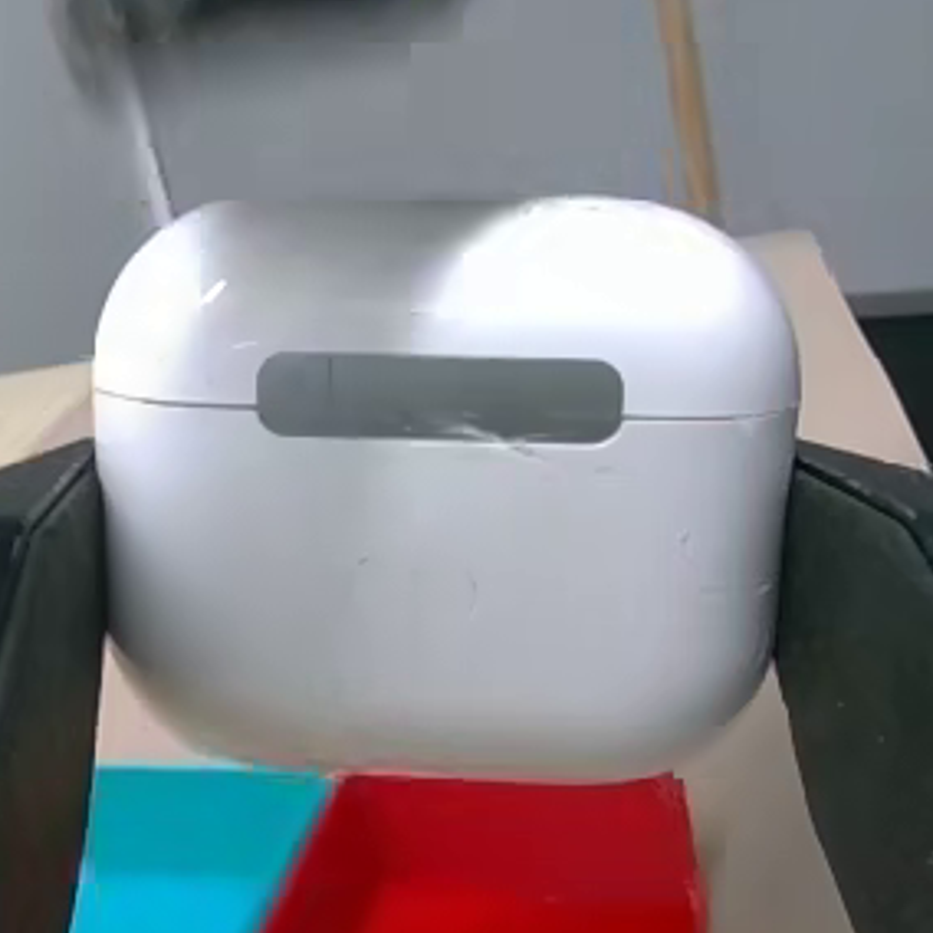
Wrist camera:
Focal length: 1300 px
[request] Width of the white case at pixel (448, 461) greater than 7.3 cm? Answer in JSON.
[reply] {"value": false}
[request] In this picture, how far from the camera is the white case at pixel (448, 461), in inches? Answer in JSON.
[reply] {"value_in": 3.5}
